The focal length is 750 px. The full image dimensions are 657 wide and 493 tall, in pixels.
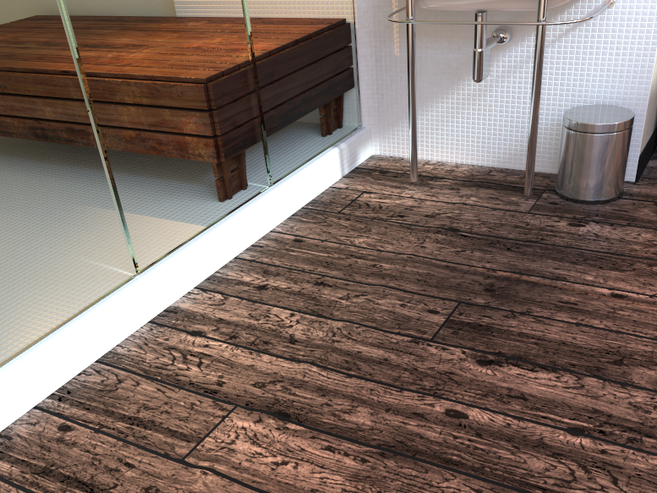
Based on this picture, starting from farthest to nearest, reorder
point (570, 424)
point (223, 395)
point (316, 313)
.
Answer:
point (316, 313) > point (223, 395) > point (570, 424)

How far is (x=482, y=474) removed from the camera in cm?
147

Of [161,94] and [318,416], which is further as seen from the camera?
[161,94]

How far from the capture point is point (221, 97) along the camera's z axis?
2.24 metres

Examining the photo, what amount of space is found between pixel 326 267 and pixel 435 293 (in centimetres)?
36

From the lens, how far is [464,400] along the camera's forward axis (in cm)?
167

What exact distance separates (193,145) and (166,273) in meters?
0.37

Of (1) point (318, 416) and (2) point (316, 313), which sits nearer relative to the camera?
(1) point (318, 416)

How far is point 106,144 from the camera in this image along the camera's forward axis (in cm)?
186

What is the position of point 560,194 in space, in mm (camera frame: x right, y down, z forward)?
(793, -175, 2615)

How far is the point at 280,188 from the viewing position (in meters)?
2.57

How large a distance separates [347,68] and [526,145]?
0.73 m

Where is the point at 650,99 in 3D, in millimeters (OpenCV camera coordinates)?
(1082, -492, 2598)

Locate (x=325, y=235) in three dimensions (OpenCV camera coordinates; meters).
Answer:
(-0.01, -0.04, 2.49)

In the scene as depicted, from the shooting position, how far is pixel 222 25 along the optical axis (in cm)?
219

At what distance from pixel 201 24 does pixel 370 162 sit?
113 centimetres

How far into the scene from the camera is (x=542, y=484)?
1436 mm

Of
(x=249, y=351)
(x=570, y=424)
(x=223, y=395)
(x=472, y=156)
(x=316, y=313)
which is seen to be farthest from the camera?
(x=472, y=156)

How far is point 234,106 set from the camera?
7.55 ft

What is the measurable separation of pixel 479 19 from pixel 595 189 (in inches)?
26.5

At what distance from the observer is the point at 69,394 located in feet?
5.89

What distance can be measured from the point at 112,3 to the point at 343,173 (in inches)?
51.6
